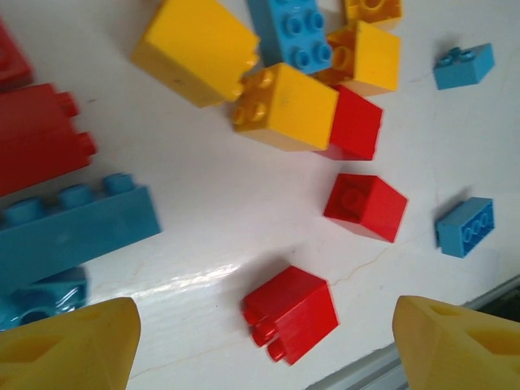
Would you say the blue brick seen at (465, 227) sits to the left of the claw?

Nope

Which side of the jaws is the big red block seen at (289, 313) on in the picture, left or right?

right

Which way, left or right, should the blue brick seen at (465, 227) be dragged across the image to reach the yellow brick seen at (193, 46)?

left

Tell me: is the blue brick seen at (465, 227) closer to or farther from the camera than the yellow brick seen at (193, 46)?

farther

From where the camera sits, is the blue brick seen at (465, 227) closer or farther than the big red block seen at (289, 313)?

farther

